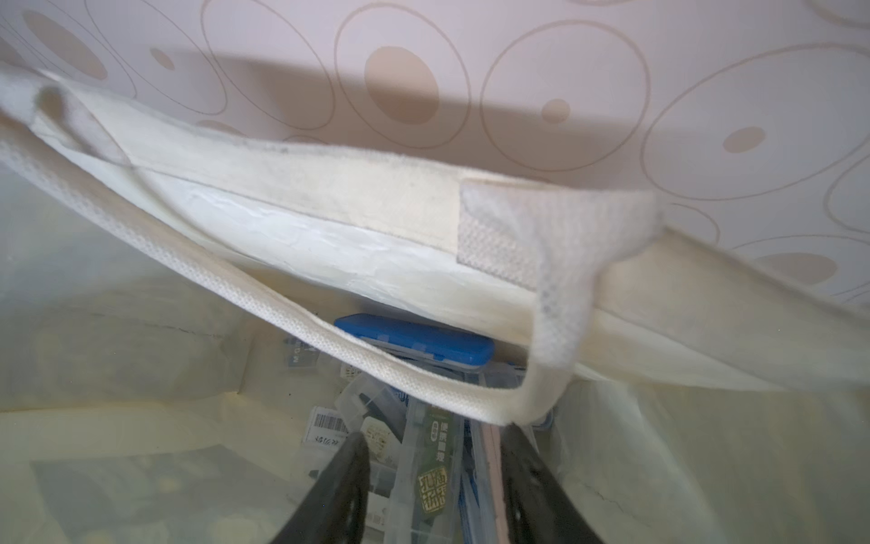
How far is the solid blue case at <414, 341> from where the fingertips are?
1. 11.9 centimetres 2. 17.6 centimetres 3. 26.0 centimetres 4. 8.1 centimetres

2

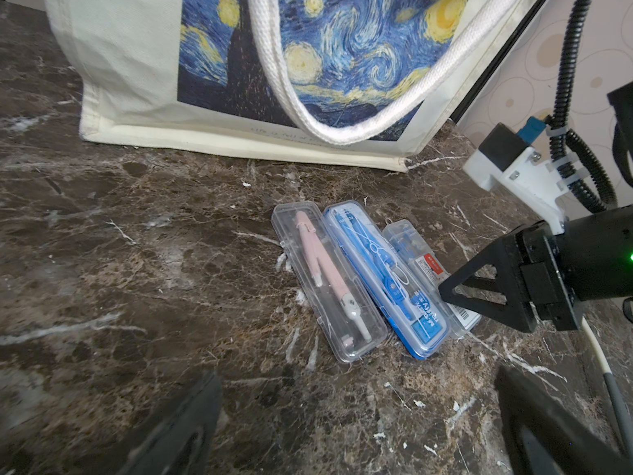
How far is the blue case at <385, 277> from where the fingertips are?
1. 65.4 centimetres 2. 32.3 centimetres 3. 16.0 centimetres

3

